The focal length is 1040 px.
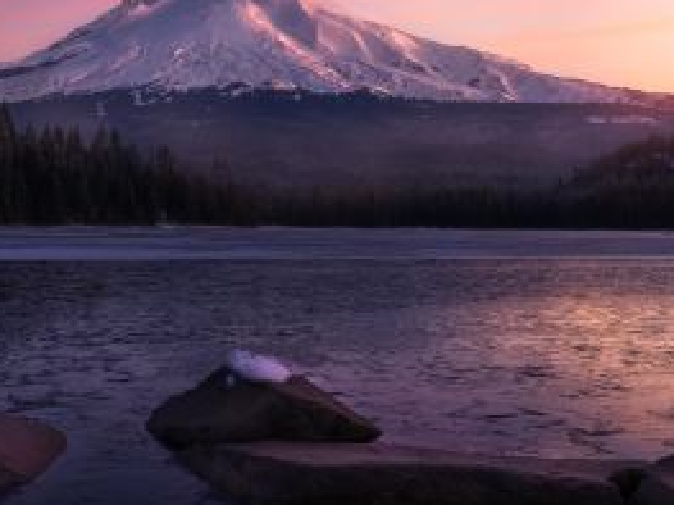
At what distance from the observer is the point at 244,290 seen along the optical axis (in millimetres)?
42724

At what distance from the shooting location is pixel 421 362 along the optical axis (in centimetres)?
2380

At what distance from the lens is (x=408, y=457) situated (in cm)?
1303

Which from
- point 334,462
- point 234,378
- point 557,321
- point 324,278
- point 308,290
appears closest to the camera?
point 334,462

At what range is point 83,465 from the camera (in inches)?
568

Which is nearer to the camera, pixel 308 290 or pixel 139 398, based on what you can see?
pixel 139 398

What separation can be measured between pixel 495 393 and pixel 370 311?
15.3 metres

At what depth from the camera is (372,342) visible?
27.3 meters

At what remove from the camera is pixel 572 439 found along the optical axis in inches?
644

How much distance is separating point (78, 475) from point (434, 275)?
40562 millimetres

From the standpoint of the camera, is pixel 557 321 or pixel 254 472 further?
pixel 557 321

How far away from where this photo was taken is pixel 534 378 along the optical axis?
21922 millimetres

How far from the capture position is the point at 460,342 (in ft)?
89.7

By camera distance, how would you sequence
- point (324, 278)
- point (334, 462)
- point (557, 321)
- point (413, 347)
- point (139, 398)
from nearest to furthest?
point (334, 462) → point (139, 398) → point (413, 347) → point (557, 321) → point (324, 278)

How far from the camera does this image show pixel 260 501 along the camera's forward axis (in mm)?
12851

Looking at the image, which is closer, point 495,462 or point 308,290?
point 495,462

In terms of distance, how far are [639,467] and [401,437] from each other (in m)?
3.94

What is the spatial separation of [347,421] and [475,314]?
796 inches

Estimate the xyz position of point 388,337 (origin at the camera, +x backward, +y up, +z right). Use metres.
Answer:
(-28.34, -2.25, 1.34)

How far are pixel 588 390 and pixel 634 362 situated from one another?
4.27 meters

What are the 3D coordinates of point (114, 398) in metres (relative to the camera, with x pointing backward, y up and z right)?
(-19.04, -2.67, -4.10)

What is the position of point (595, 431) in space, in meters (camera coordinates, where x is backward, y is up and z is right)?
(-16.96, -2.79, 4.04)

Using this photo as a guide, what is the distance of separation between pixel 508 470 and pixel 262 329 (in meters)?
17.6
